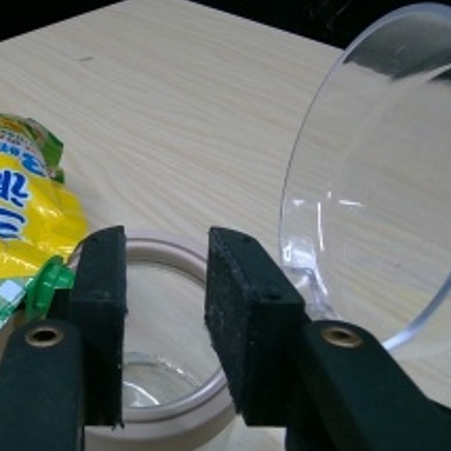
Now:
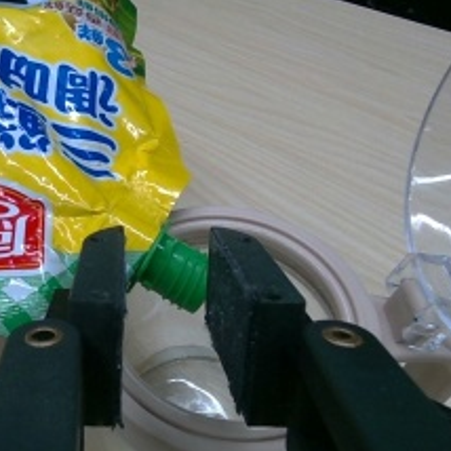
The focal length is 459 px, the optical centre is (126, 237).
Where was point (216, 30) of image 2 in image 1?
[170, 59]
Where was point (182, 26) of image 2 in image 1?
[138, 55]
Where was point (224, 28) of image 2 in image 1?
[177, 57]
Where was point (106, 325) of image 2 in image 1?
on the gripper
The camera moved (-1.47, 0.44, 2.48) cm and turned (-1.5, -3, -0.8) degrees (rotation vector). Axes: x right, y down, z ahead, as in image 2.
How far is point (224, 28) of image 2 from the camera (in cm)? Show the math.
Match in image 1: (177, 57)
Lens distortion: small
Without the rotation = (177, 57) rotated by (1.5, 3, 0.8) degrees = (205, 43)
Disparity in x = 205 - 224 = -19 px
Pixels from centre = 205 - 126 = 79 px
Depth = (focal length * move right - pixels from centre * move ahead) / disparity = (459 * (-1.47) - 79 * 2.48) / (-19) = (-674.73 - 195.92) / (-19) = -870.65 / (-19) = 45.8 cm
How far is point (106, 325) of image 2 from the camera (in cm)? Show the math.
Match in image 1: it moves with the camera, so can't triangulate
Estimated depth ~ 7.4 cm
